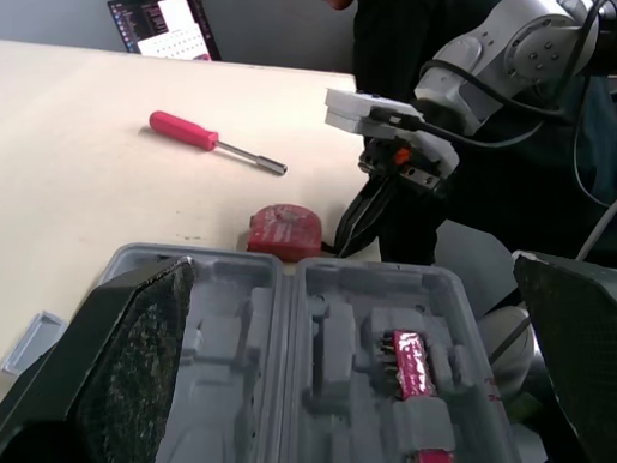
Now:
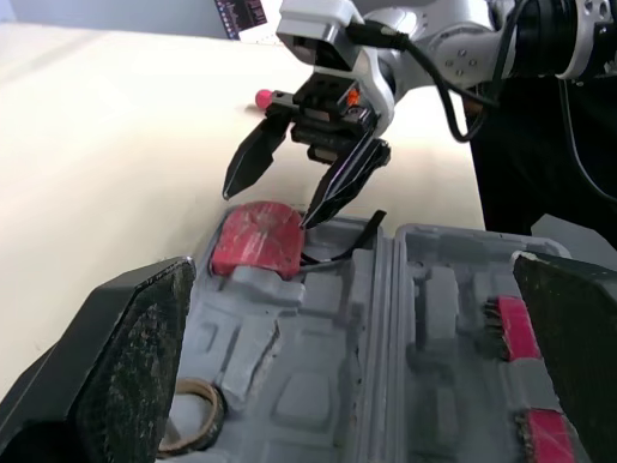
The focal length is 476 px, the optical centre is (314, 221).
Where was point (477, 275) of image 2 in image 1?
[374, 309]
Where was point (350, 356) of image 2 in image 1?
[246, 406]
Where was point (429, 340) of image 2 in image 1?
[325, 383]
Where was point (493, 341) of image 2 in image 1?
[388, 379]
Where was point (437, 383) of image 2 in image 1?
[333, 428]
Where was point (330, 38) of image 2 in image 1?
moved
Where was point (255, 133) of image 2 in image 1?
moved
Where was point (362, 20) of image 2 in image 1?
moved
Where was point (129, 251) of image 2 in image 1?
[6, 298]
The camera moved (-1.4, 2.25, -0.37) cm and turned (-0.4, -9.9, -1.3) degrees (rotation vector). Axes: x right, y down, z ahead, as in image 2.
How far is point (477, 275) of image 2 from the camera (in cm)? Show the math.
In image 1: (374, 309)
Lens distortion: small
Corrected for the turn = (374, 309) rotated by (0.4, 9.9, 1.3) degrees = (458, 311)
Parallax in y = 311 - 275 = 36 px
Pixels from centre = 311 - 221 = 90 px
Depth = (focal length * move down - pixels from centre * move ahead) / parallax = (476 * 2.25 - 90 * (-0.37)) / 36 = (1071 - (-33.3)) / 36 = 1104.3 / 36 = 30.7 cm
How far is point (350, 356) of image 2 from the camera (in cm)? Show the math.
In image 1: (246, 406)
Lens distortion: small
Corrected for the turn = (246, 406) rotated by (0.4, 9.9, 1.3) degrees = (325, 400)
Parallax in y = 400 - 356 = 44 px
Pixels from centre = 400 - 221 = 179 px
Depth = (focal length * move down - pixels from centre * move ahead) / parallax = (476 * 2.25 - 179 * (-0.37)) / 44 = (1071 - (-66.23)) / 44 = 1137.23 / 44 = 25.8 cm
